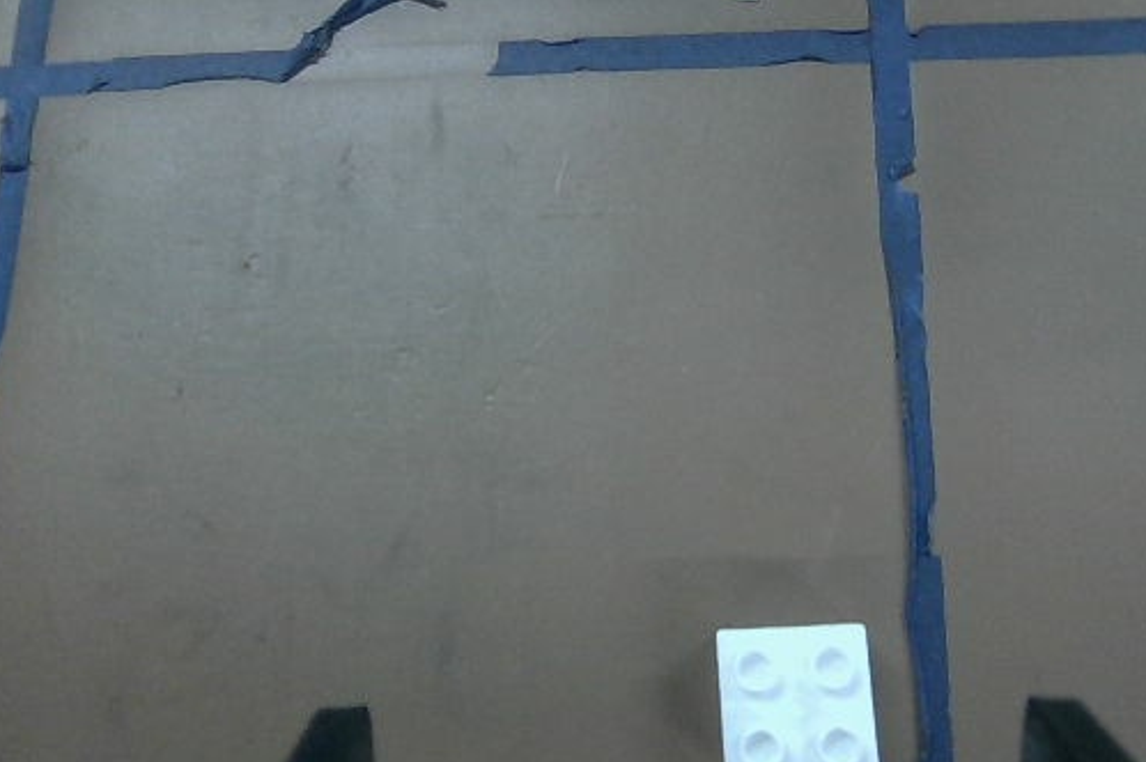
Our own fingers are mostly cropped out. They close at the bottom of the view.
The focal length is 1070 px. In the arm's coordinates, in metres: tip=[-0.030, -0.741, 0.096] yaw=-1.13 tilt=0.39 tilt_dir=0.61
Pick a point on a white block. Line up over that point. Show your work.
White block: at (795, 682)
Spot straight below the gripper: (695, 699)
Gap right in the image ≈ 0.021 m
Gap up in the image ≈ 0.003 m
Image right, in the arm's axes = (cos(yaw), sin(yaw)) = (cos(-1.13), sin(-1.13)) = (0.427, -0.904)
Image up, in the arm's axes = (-sin(yaw), cos(yaw)) = (0.904, 0.427)
Move = gap right × image right + gap up × image up = 0.021 × (0.427, -0.904) + 0.003 × (0.904, 0.427) = (0.012, -0.018) m
Target = tip + move = (-0.030, -0.741) + (0.012, -0.018) = (-0.018, -0.759) m
Distance to move = √(0.012² + (-0.018)²) = 0.022 m
Lined up to begin with (within 0.02 m)? 0.022 ≥ 0.02, so no
